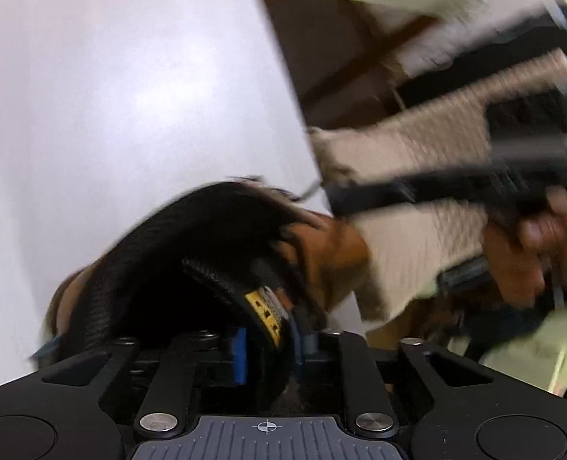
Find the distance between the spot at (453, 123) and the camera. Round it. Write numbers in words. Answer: Thirty-one inches
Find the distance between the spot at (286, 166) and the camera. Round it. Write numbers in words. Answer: Thirteen inches
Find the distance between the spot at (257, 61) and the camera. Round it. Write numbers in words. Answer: Fourteen inches
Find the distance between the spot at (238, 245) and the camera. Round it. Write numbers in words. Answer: Five inches
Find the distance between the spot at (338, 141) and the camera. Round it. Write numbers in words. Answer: Twenty-eight inches
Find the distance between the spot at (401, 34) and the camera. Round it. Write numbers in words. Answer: Forty-four inches
